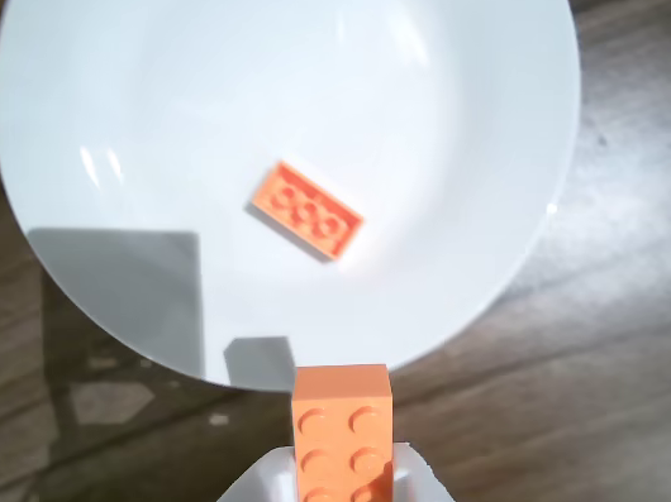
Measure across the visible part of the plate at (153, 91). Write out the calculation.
Physical size ≈ 16.7 cm
Opposite edges: (4, 180), (562, 180)
Size in pixels = 562 - 4 = 558 px
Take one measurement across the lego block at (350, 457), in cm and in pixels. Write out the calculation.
Physical size ≈ 2.1 cm
Opposite edges: (296, 457), (391, 457)
Size in pixels = 391 - 296 = 95 px
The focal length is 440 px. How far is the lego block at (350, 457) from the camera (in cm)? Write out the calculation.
Depth = focal length * physical size / size in pixels = 440 * 2.1 / 95 = 9.7 cm
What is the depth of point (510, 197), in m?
0.132
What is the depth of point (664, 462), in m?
0.150
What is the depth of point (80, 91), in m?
0.141
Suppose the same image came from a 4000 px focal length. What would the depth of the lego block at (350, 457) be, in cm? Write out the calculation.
Depth = focal length * physical size / size in pixels = 4000 * 2.1 / 95 = 88.4 cm
